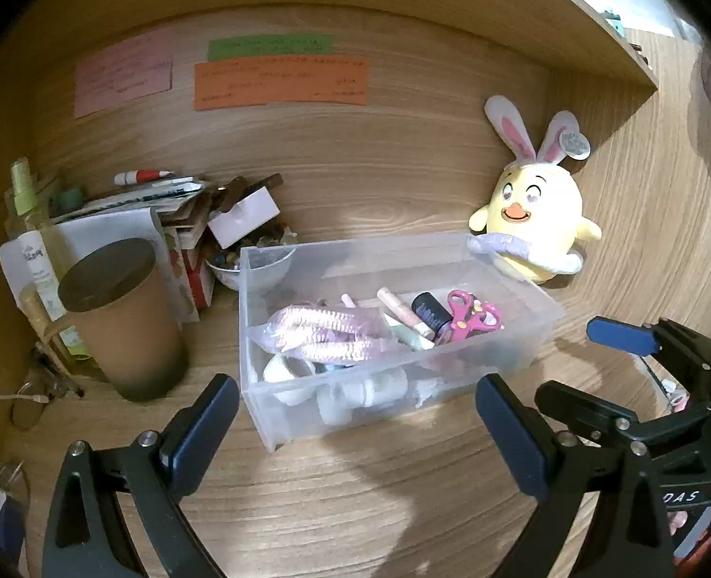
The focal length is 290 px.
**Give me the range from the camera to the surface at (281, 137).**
Approx. 311 millimetres.

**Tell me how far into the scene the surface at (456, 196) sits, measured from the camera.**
Approx. 425 millimetres.

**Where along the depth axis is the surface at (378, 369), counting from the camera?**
Approx. 159 millimetres.

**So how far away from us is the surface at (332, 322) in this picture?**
Approx. 159 millimetres.

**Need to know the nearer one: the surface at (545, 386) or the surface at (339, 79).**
The surface at (545, 386).

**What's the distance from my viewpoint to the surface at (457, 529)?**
Approx. 134 millimetres.

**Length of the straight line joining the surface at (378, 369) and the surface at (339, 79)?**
Approx. 326 millimetres.

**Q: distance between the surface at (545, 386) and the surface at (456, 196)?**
Approx. 374 millimetres.

